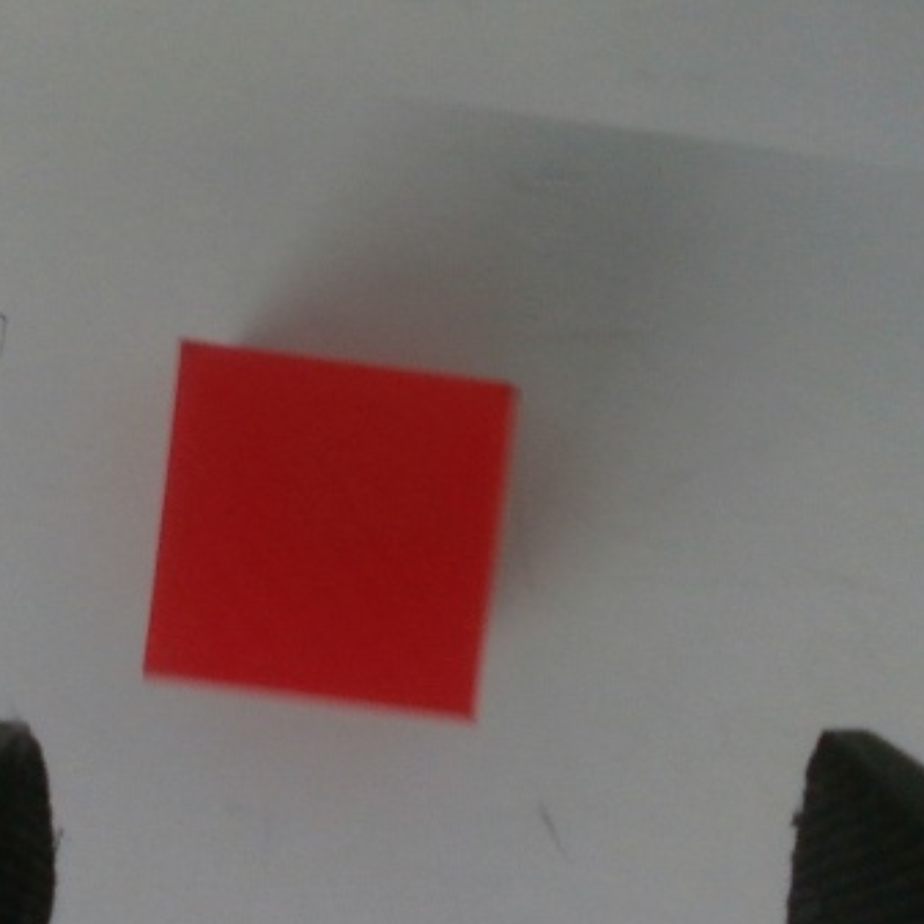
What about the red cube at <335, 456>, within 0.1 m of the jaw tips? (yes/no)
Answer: yes
